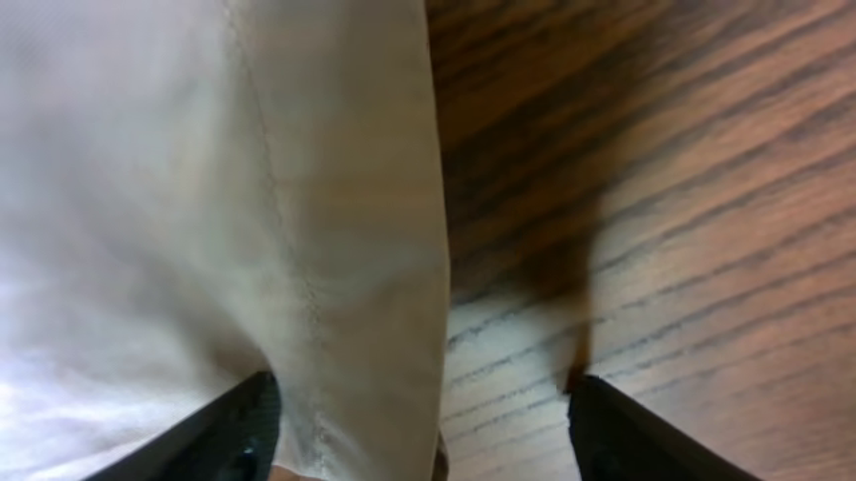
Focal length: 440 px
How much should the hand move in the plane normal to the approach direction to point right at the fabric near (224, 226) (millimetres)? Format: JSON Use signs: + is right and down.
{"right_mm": -38, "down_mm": -39}
